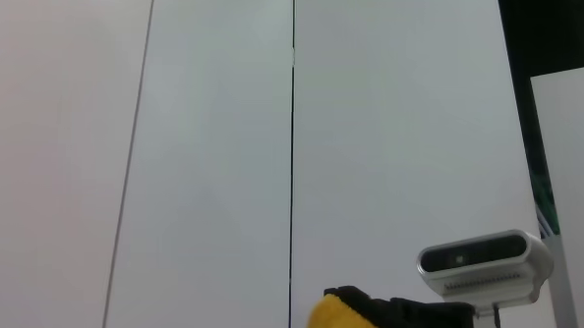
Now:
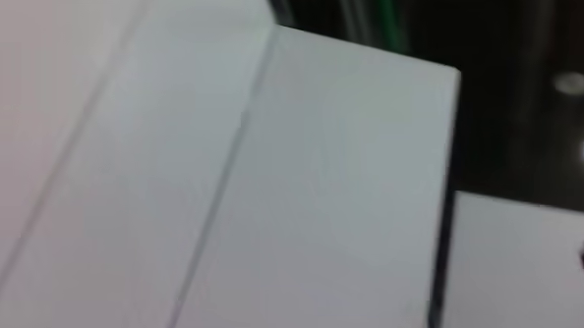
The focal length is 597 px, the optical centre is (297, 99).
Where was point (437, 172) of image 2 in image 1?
[502, 57]
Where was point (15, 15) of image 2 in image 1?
[35, 31]
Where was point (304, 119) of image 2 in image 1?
[352, 54]
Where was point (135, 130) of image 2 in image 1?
[191, 112]
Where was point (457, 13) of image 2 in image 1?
out of view
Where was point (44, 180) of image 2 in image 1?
[123, 180]
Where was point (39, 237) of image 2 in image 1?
[138, 234]
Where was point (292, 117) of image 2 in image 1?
[340, 57]
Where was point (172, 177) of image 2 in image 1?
[244, 148]
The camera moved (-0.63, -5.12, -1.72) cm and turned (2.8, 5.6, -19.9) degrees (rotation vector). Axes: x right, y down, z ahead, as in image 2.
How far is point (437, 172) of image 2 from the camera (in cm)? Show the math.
In image 1: (502, 57)
Lens distortion: small
With the camera's turn undone = (502, 57) rotated by (-2.8, -5.6, 19.9) degrees = (437, 147)
Disparity in y = 147 - 172 = -25 px
Pixels from centre = 147 - 99 = 48 px
Depth = (focal length · move down - pixels from centre · move ahead) / disparity = (597 · (-5.12) - 48 · (-1.72)) / (-25) = (-3056.64 - (-82.56)) / (-25) = -2974.08 / (-25) = 119.0 cm
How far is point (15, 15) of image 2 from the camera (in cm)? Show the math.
In image 1: (35, 31)
Lens distortion: small
With the camera's turn undone = (35, 31) rotated by (-2.8, -5.6, 19.9) degrees = (2, -41)
Disparity in y = -41 - 15 = -56 px
Pixels from centre = -41 - 99 = -140 px
Depth = (focal length · move down - pixels from centre · move ahead) / disparity = (597 · (-5.12) - (-140) · (-1.72)) / (-56) = (-3056.64 - 240.8) / (-56) = -3297.44 / (-56) = 58.9 cm
